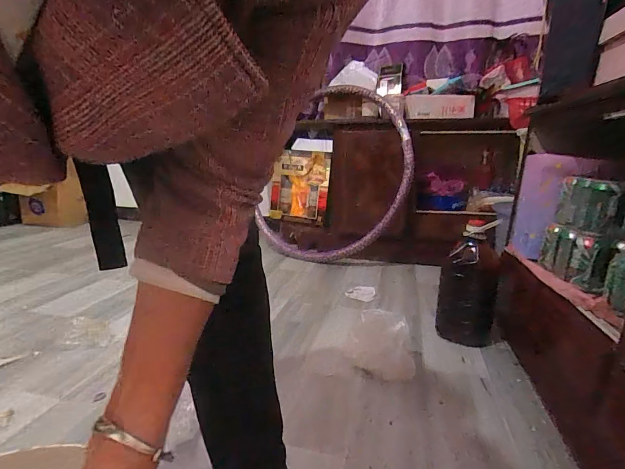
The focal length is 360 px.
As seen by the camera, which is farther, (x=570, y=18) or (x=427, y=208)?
(x=427, y=208)

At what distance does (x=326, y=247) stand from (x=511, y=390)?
1171 millimetres

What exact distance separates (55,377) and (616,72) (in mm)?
1358

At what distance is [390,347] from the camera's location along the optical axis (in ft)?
2.88

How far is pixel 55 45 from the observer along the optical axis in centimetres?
16.6

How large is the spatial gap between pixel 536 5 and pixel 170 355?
6.415ft

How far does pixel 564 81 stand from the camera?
82.6 cm

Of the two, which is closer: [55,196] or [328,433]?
[328,433]

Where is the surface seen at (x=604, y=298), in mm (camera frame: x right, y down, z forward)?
(529, 115, 637)

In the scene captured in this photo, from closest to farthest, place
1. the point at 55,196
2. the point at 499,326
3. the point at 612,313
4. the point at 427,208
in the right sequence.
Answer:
the point at 612,313, the point at 499,326, the point at 427,208, the point at 55,196

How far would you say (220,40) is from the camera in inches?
6.84

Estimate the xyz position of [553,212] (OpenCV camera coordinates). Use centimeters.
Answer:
(60.7, -5.4, 89.0)

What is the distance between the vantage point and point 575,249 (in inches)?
30.38

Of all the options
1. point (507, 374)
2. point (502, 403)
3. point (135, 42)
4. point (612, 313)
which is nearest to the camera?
point (135, 42)

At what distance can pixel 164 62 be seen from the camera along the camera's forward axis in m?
0.17

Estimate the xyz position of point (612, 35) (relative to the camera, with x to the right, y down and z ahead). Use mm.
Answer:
(602, -397, 705)

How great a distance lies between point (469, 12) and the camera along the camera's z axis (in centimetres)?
169.8

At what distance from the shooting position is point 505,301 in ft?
3.34

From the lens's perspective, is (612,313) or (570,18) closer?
(612,313)

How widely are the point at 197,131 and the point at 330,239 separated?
5.541 feet

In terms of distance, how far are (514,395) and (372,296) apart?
23.97 inches

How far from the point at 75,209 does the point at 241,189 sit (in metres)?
2.35

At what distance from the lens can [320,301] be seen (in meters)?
1.30
